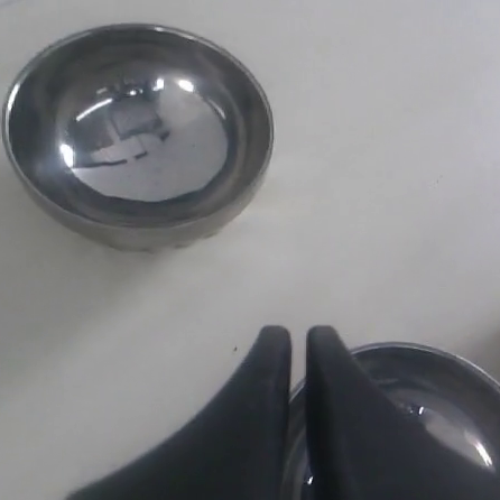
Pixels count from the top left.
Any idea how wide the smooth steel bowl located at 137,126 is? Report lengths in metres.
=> ~0.152 metres
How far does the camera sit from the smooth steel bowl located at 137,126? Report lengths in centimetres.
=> ~36.2 centimetres
